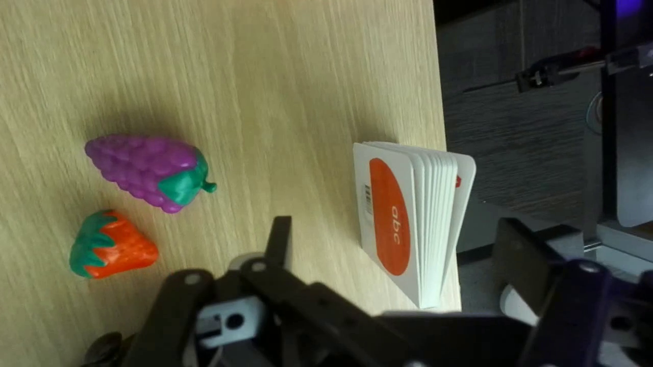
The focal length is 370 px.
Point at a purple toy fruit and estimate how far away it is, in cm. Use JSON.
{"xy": [155, 166], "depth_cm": 22.2}
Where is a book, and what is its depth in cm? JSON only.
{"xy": [413, 180], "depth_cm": 20.6}
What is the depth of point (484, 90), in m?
1.230
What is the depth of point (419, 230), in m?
0.212
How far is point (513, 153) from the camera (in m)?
1.305
